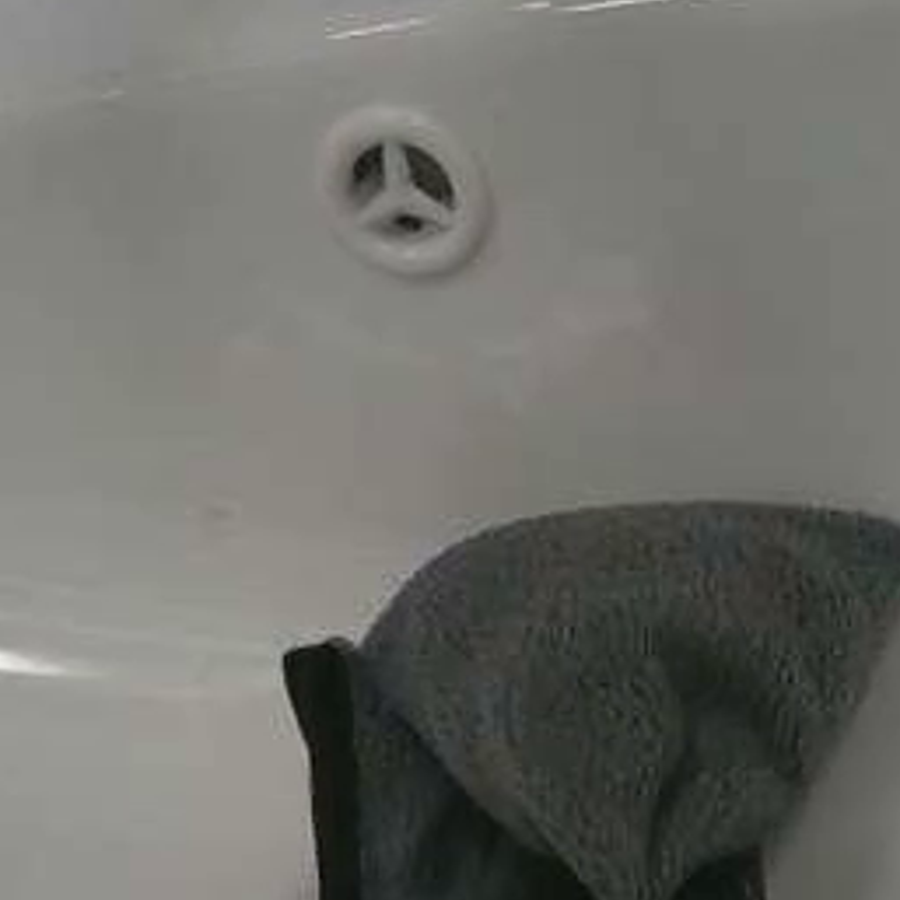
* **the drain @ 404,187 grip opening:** 3 centimetres.
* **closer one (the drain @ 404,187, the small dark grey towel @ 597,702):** The small dark grey towel.
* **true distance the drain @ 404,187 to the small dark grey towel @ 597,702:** 9 centimetres.
